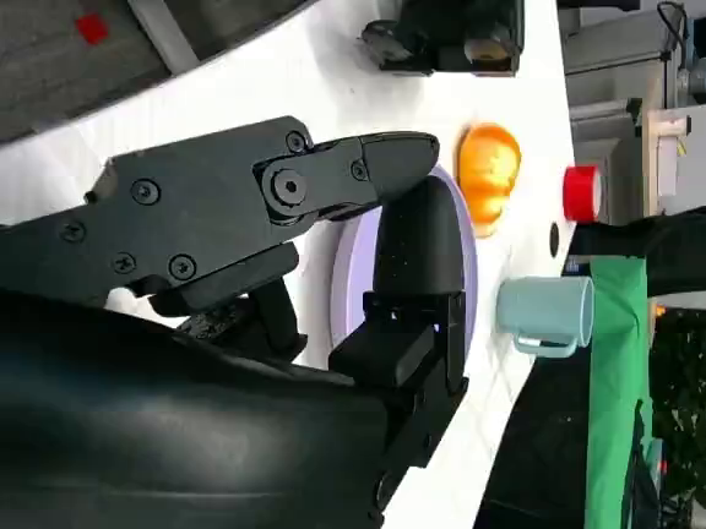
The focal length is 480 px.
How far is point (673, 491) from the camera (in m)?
4.238
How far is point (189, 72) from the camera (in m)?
0.196
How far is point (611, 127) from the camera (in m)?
1.981
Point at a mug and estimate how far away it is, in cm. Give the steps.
Position in the image: (549, 312)
Edge pixels: (495, 317), (593, 317)
Size in the image = 593 − 495 = 98 px
Real size ≈ 11.0 cm
Depth = focal length × real size / size in the image = 480 × 11.0 / 98 = 53.9 cm
